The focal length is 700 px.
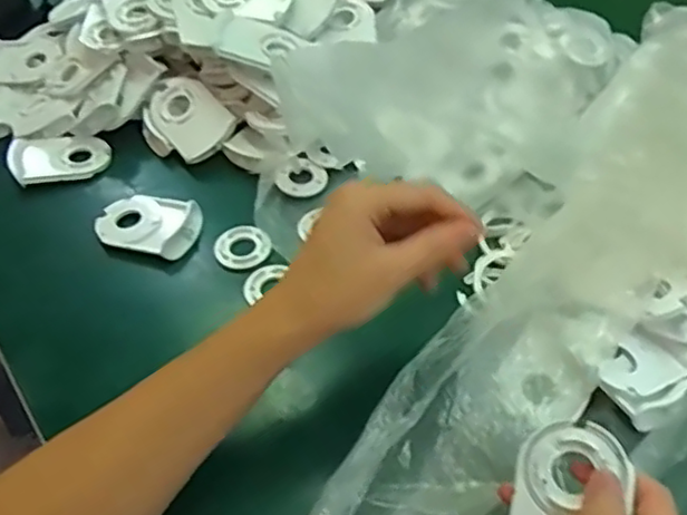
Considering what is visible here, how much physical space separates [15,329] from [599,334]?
0.406 m

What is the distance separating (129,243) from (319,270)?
241mm

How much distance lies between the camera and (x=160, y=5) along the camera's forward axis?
64.7 centimetres

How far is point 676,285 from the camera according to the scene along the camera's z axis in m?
0.463

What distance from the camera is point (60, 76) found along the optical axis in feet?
2.266

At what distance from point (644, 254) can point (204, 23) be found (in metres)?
0.415

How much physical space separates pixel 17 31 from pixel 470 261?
55.8cm

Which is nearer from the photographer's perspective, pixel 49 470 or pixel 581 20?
pixel 49 470

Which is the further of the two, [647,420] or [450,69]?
[450,69]

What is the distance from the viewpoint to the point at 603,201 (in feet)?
1.493

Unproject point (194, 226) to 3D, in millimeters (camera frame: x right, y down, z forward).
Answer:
(-122, -25, 574)

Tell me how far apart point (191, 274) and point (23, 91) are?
12.05 inches

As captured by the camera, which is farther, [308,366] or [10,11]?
[10,11]

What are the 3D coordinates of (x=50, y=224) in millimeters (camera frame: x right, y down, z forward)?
(-251, -28, 603)

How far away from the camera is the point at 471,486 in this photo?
0.414m

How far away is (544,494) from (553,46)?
1.355ft

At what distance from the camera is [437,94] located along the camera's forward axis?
610 mm

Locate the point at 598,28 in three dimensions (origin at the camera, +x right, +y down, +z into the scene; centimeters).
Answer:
(23.3, -21.0, 64.3)

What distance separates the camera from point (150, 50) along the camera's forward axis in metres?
0.664

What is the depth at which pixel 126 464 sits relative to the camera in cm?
37.4

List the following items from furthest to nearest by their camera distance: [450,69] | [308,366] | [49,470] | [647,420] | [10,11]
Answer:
1. [10,11]
2. [450,69]
3. [308,366]
4. [647,420]
5. [49,470]

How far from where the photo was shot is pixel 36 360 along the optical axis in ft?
1.644

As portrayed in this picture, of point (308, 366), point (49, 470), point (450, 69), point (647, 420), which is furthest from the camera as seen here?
point (450, 69)
